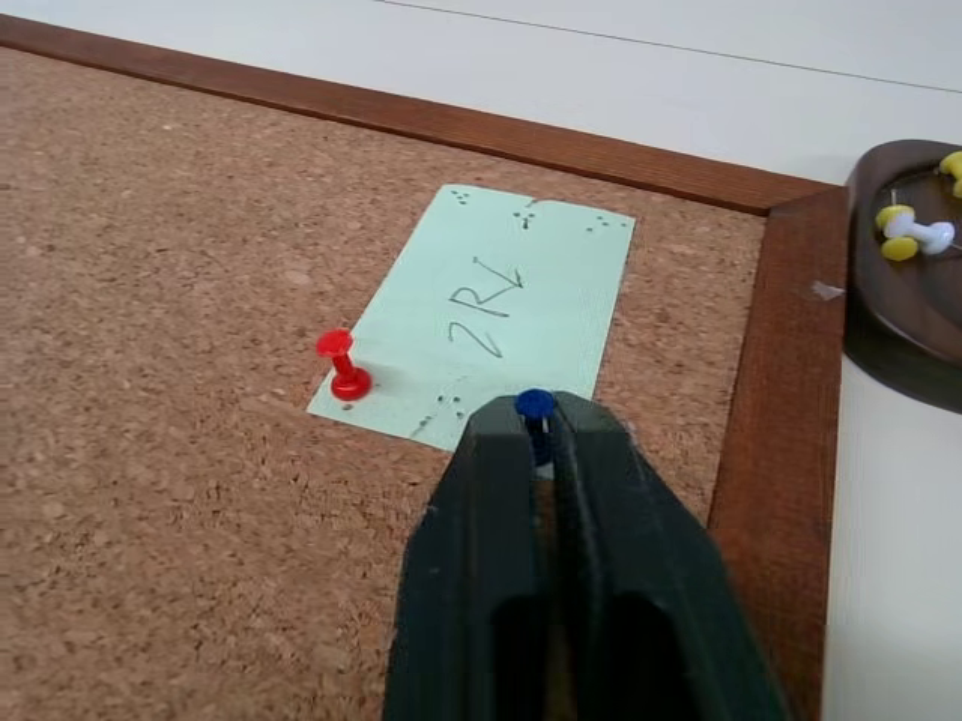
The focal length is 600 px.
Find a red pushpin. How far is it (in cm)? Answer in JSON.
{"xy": [344, 370], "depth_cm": 10.8}
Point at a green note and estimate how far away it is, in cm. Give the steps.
Pixel: (490, 316)
Edge pixels: (378, 291), (603, 351)
Span in pixels = sqrt((603 - 378)^2 + (351 - 291)^2) = 233 px
Real span: about 5.0 cm
Distance = focal length * real span / span in pixels = 600 * 5.0 / 233 = 12.9 cm
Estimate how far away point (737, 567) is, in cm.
9.0
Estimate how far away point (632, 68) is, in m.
0.230
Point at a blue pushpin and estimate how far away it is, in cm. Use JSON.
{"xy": [534, 407], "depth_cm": 9.5}
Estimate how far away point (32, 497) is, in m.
0.099
